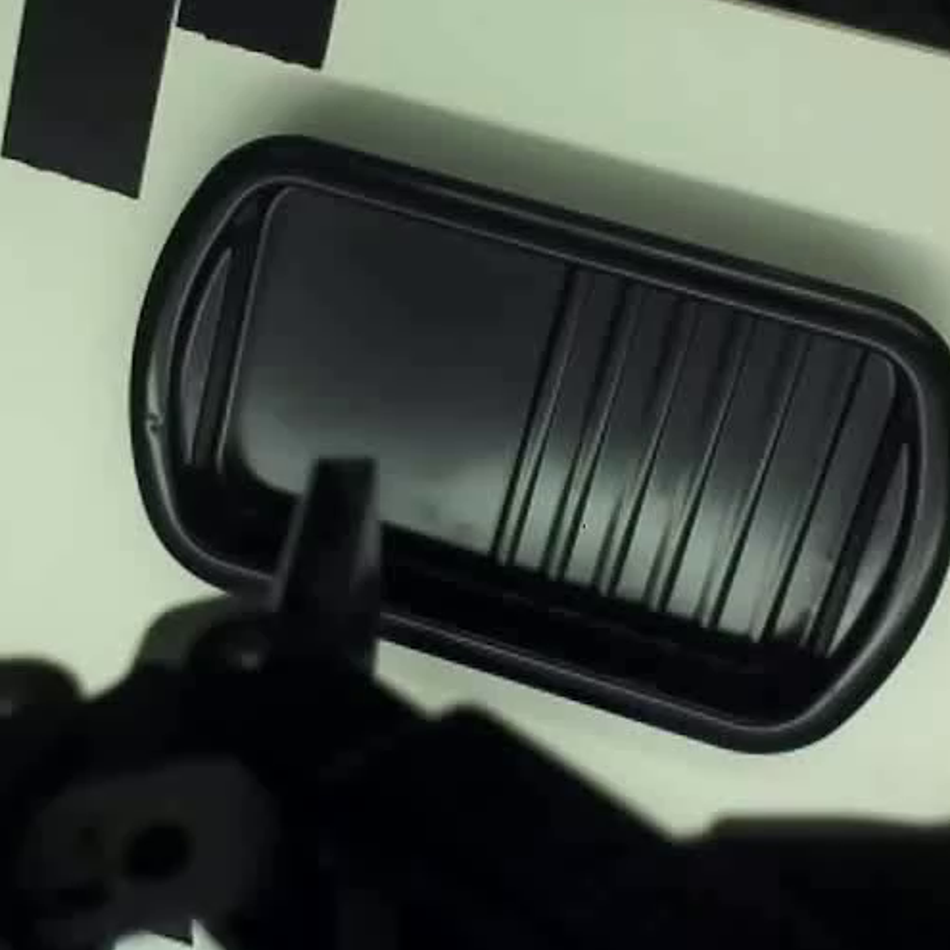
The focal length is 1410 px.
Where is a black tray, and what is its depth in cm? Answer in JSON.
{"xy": [655, 423], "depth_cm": 44.8}
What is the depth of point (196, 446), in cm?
46.6
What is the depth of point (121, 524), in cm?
49.9
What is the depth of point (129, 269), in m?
0.47
